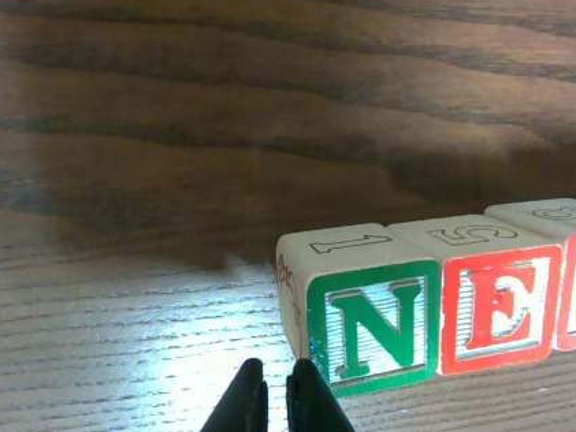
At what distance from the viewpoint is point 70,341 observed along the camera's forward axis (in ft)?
0.361

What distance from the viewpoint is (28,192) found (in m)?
0.100

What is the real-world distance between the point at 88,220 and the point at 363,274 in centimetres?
6.5

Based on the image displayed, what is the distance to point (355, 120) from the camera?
0.114 meters

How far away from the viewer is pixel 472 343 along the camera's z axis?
0.101 metres

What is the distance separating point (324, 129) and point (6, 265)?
8.4 cm

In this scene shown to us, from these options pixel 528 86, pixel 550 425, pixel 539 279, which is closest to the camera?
pixel 539 279

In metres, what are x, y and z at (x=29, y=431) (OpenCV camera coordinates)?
(-0.068, 0.057, 0.113)

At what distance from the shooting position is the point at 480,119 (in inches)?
4.82

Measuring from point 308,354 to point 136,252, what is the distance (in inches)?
1.93

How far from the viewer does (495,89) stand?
4.78 inches

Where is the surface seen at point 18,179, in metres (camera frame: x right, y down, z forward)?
(-0.062, -0.008, 0.099)

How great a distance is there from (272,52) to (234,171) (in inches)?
1.17

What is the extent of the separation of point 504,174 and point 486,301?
0.045m

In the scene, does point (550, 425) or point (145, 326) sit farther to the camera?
point (550, 425)

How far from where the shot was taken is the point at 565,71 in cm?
12.5

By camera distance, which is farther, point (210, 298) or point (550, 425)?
point (550, 425)

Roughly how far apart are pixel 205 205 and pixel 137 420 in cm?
6.3

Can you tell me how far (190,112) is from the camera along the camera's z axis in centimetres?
10.5

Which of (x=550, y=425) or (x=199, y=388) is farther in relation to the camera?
(x=550, y=425)

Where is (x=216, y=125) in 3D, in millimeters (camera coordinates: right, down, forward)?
(-17, -22, 107)

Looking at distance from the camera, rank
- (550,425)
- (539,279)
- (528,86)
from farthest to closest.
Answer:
1. (550,425)
2. (528,86)
3. (539,279)

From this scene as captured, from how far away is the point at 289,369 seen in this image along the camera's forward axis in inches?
4.98
